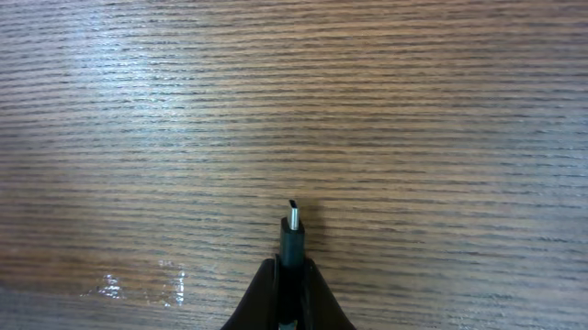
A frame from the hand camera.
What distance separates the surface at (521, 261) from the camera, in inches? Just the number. 3.5
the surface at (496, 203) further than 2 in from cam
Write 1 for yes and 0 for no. 1
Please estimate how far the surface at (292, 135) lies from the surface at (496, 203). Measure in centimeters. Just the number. 6.3
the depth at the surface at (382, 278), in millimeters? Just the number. 95
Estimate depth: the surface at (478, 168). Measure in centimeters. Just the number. 8.5
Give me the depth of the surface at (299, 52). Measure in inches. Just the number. 3.4
